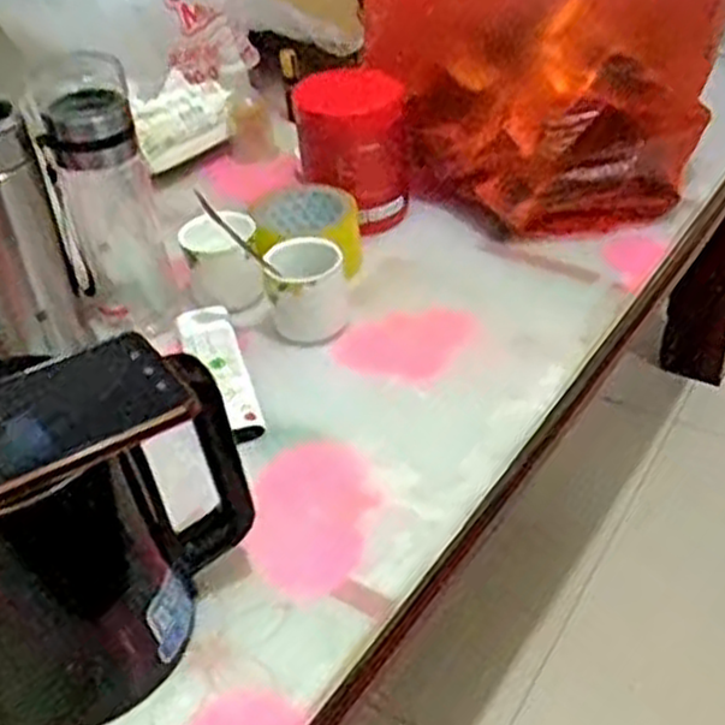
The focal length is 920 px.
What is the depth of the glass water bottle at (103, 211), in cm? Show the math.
Opposite edges: (68, 54), (140, 332)
Actual span ≈ 23.4 cm
Span in the image = √((140 − 68)² + (332 − 54)²) = 287 px
Depth = focal length × actual span ÷ span in the image = 920 × 23.4 ÷ 287 = 75.0 cm
